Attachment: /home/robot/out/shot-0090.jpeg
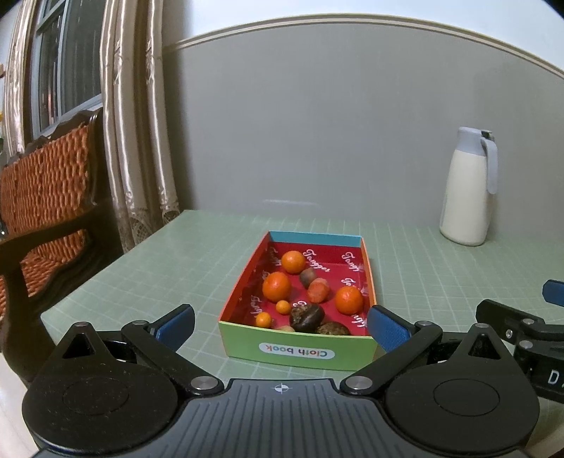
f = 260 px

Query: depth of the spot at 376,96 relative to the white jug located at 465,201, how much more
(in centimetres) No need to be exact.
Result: 8
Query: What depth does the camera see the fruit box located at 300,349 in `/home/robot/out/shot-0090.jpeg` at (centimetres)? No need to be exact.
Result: 25
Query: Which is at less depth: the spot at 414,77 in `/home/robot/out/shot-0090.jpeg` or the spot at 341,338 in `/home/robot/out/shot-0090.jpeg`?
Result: spot at 341,338 in `/home/robot/out/shot-0090.jpeg`
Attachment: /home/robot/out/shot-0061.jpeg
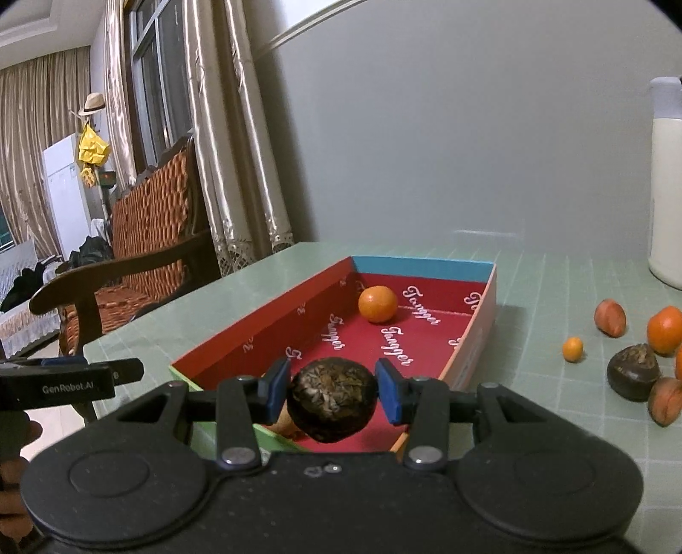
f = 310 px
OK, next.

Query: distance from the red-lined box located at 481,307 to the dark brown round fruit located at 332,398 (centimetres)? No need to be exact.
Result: 14
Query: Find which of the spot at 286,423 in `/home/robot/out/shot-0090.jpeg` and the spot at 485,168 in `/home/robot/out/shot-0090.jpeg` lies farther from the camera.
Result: spot at 485,168 in `/home/robot/out/shot-0090.jpeg`
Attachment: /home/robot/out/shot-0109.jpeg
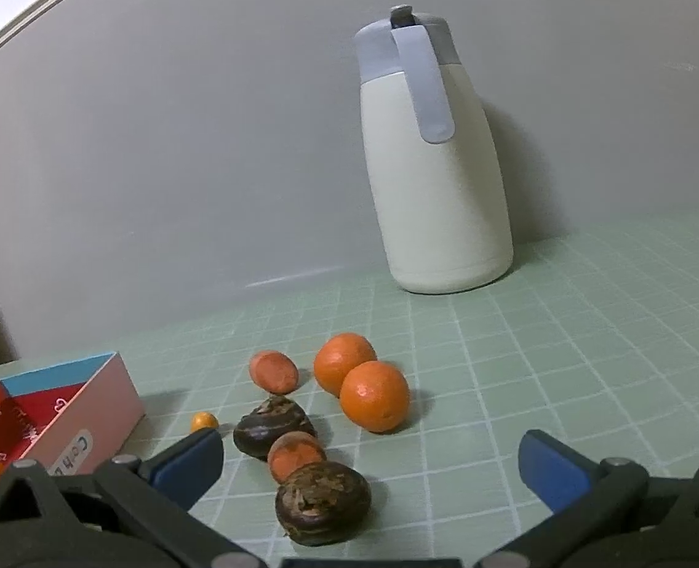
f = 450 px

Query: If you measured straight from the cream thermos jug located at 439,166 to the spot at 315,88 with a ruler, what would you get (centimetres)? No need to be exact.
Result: 21
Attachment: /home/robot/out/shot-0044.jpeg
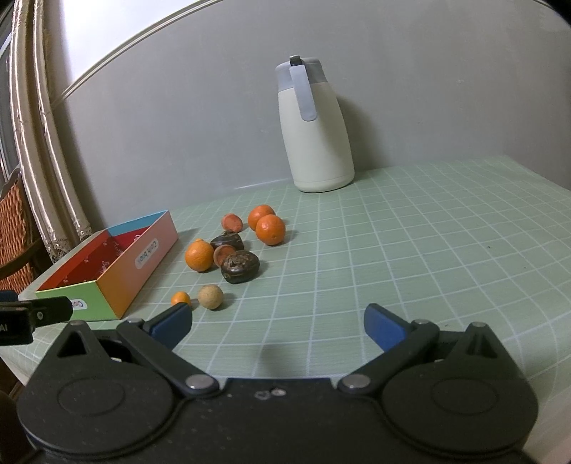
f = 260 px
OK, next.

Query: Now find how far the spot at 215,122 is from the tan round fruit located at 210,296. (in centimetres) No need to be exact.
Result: 51
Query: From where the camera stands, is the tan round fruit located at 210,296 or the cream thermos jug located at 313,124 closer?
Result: tan round fruit
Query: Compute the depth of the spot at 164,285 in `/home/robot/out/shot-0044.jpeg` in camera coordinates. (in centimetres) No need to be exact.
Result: 33
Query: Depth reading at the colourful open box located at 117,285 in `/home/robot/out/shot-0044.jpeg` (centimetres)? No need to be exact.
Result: 28
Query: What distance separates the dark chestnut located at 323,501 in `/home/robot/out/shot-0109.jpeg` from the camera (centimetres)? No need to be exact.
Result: 18
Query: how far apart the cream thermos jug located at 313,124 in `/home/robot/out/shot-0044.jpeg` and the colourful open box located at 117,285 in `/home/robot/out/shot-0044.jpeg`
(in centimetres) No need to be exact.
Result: 40
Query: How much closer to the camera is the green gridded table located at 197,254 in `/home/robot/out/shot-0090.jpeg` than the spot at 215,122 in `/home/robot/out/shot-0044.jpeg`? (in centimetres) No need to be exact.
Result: 9
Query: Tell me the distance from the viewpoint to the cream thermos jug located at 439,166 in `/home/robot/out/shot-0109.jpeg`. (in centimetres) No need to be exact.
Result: 38
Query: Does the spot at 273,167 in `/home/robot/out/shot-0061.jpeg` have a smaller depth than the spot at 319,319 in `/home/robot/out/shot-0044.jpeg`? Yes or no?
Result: No.
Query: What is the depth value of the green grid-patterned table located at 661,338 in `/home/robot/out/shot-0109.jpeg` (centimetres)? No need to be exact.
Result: 25
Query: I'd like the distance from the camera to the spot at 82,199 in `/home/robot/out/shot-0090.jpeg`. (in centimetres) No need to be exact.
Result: 70
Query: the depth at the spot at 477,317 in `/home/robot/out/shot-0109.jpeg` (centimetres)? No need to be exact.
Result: 36
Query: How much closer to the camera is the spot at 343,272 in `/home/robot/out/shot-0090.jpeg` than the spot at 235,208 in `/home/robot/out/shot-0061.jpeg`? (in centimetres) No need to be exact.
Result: 29
